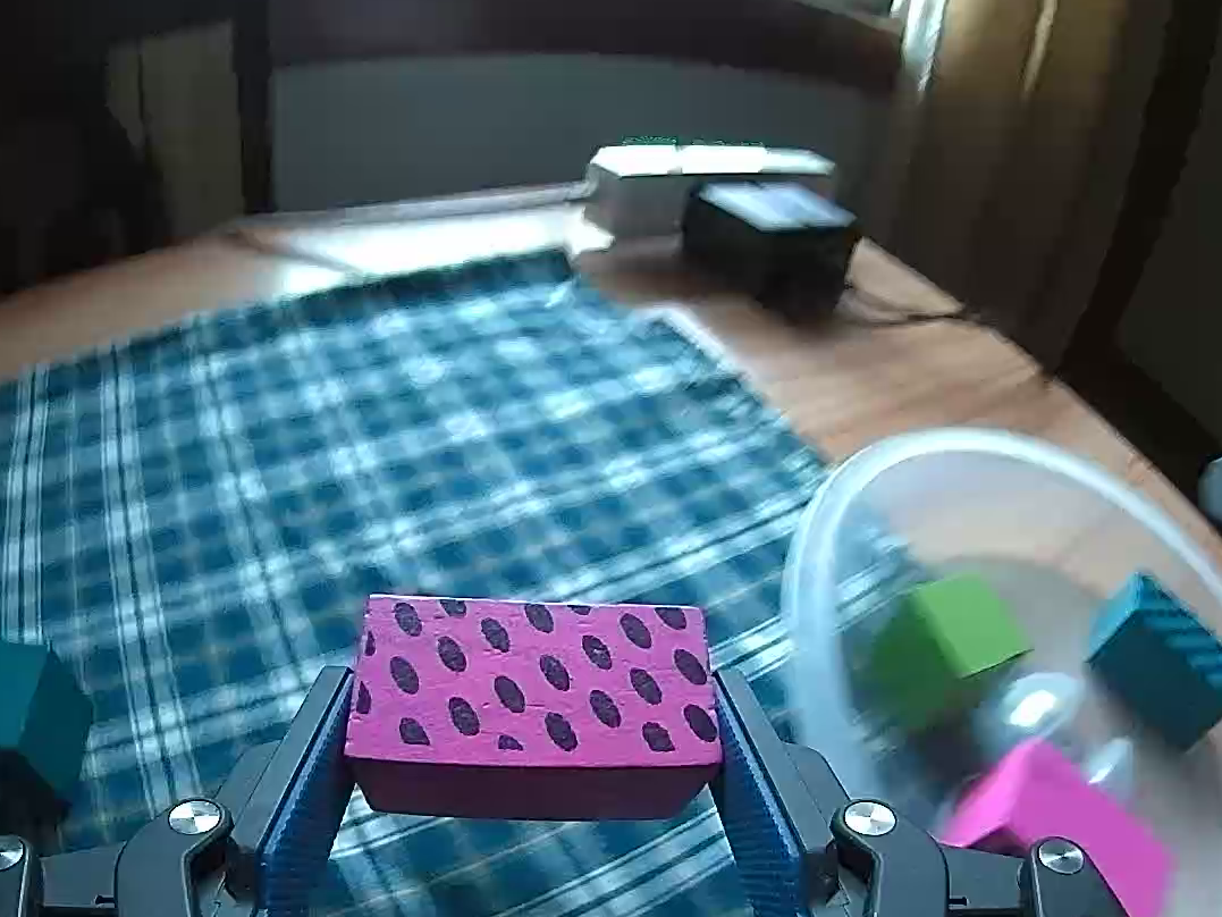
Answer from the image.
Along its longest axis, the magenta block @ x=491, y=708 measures 5.6 cm.
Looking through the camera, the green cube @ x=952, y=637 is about 14.8 cm away.
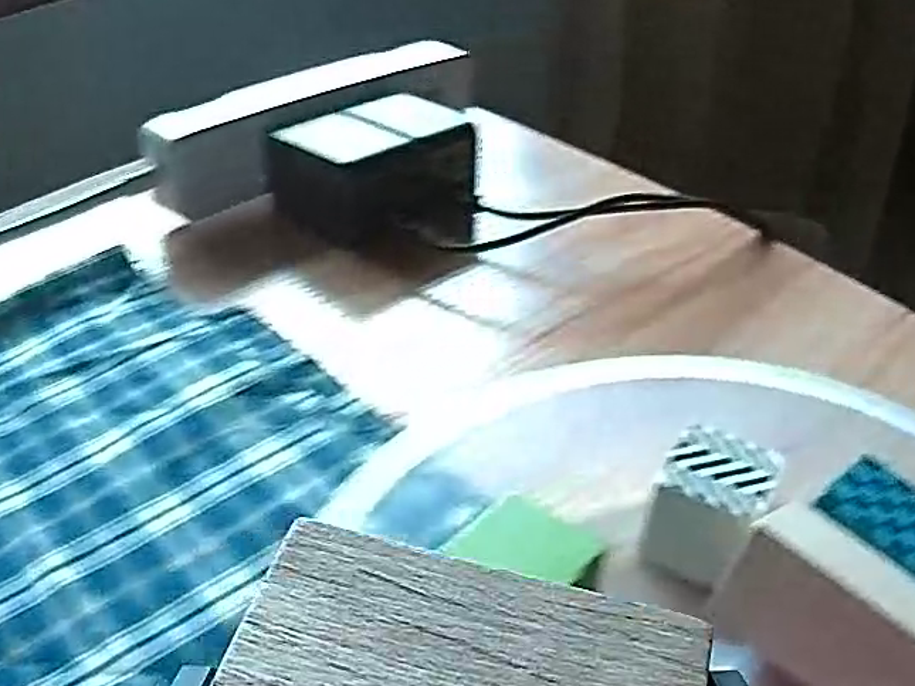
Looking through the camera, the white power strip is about 36.3 cm away.
